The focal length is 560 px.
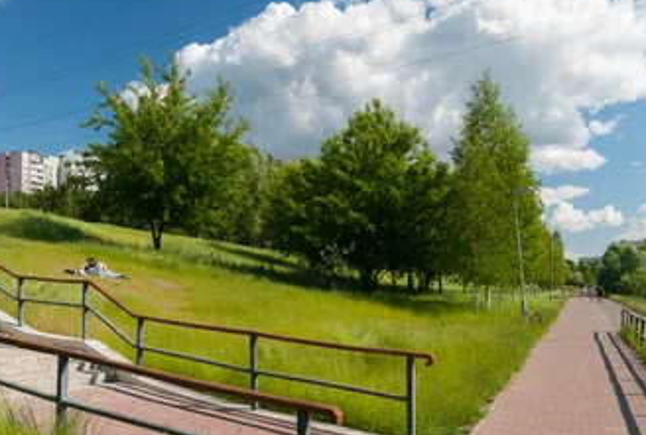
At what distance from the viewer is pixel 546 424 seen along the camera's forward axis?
7.44m

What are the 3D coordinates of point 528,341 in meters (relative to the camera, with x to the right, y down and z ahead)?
(6.59, 4.00, 17.94)

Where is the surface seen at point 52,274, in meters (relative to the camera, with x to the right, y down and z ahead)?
(-9.08, 1.93, 18.59)

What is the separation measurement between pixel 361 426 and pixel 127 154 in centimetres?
2504

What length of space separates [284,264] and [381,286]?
7128mm

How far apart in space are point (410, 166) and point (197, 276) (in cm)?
1572

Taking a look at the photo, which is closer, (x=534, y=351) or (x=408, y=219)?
(x=534, y=351)

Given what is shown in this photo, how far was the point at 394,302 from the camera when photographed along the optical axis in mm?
29119

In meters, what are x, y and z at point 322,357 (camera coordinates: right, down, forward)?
(-0.02, 2.55, 10.11)

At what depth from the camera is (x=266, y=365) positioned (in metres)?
9.47

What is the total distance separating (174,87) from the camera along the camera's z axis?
3172 cm

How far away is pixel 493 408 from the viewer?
838 cm

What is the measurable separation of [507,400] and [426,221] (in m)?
24.9

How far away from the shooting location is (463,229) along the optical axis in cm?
2979

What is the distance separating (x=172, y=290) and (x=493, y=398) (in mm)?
14231

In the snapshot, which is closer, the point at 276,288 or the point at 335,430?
the point at 335,430

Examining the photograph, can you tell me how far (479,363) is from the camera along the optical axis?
11070mm

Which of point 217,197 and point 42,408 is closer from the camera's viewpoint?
point 42,408

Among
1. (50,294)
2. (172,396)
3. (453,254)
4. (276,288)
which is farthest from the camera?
(453,254)

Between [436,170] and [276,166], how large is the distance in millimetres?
40718

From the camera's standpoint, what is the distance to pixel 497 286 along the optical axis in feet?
101

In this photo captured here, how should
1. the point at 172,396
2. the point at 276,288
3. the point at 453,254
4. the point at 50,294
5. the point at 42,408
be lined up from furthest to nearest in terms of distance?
the point at 453,254 > the point at 276,288 > the point at 50,294 > the point at 172,396 > the point at 42,408

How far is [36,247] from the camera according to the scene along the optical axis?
23458 millimetres
